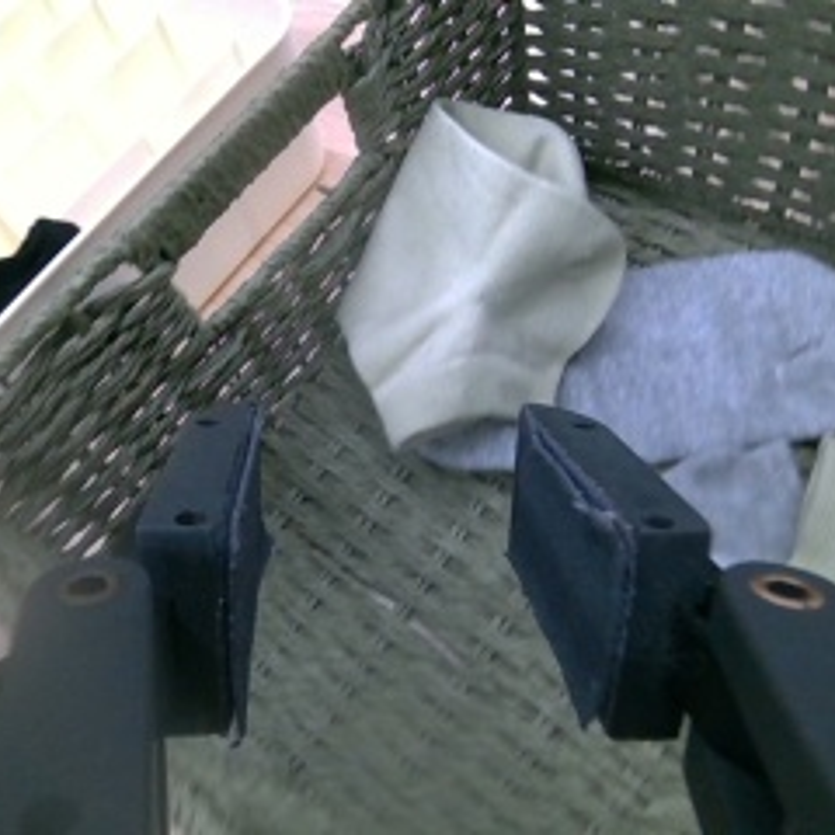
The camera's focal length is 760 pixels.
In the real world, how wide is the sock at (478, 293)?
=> It measures about 8.0 centimetres.
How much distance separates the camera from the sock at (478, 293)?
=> 23.0 centimetres from the camera.
